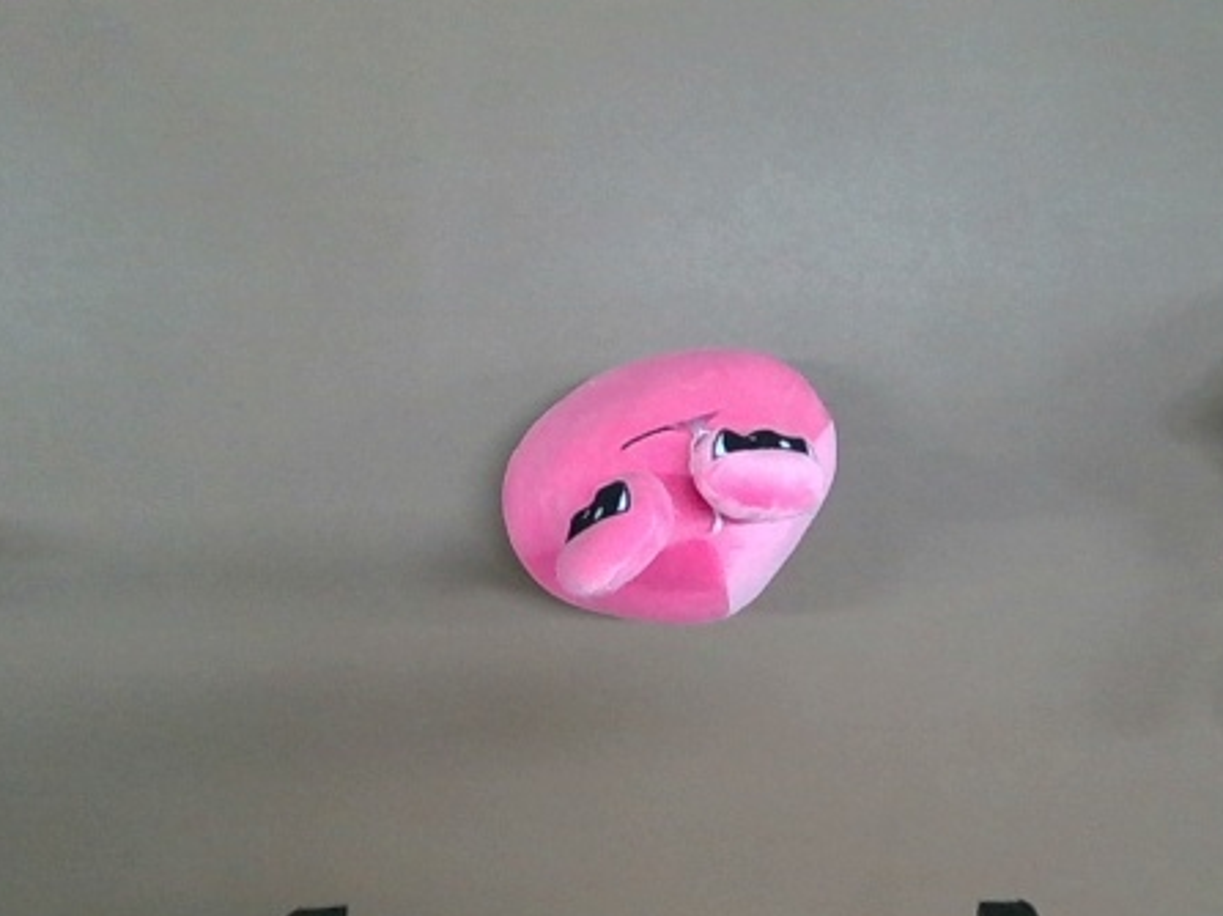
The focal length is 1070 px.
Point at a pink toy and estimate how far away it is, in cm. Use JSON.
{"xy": [664, 489], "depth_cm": 48.7}
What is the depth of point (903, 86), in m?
0.638
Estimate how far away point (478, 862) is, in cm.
69.0
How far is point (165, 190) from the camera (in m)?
0.610
